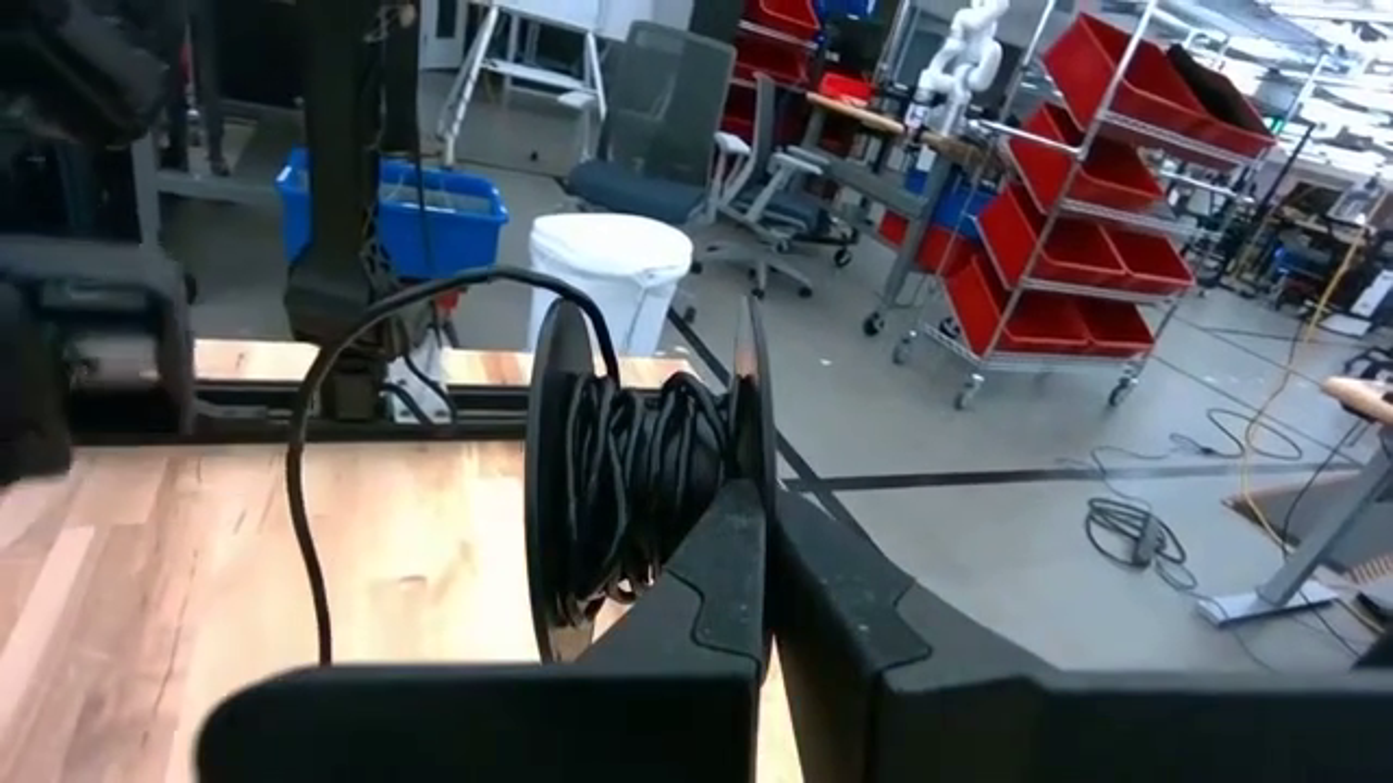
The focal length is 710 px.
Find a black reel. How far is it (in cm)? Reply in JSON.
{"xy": [636, 453], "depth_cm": 12.3}
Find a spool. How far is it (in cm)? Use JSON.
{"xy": [562, 366], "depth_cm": 12.1}
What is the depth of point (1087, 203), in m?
2.723
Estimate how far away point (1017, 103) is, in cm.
301.8
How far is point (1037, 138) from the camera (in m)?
2.673
